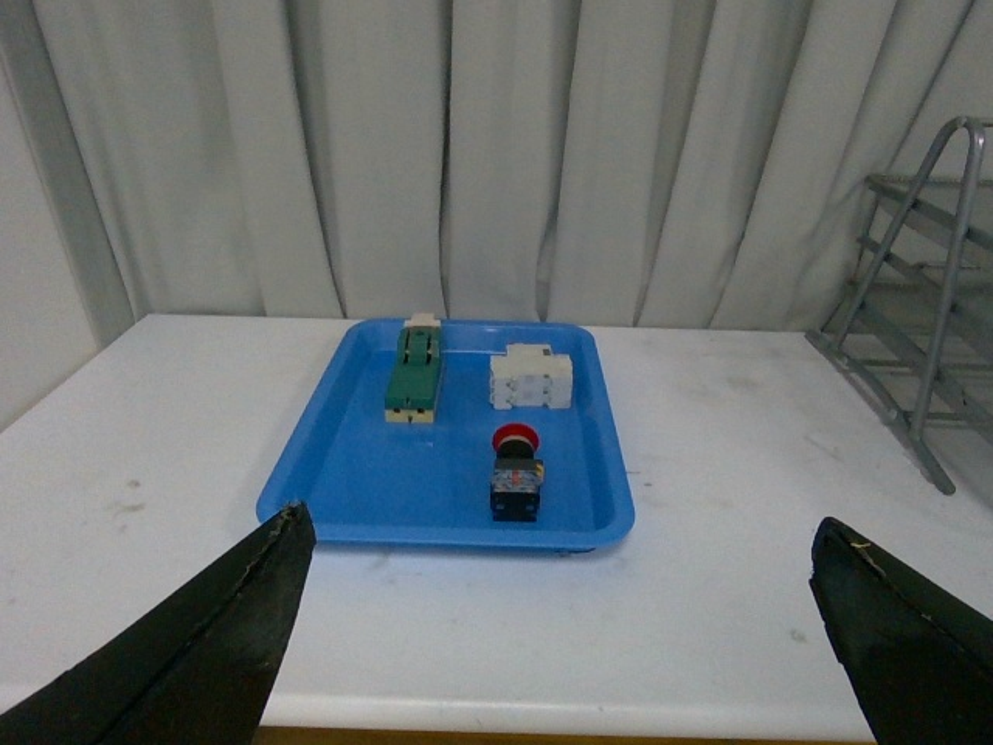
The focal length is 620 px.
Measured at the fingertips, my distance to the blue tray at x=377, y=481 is 41cm.
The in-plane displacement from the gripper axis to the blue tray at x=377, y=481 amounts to 10cm to the left and 25cm down.
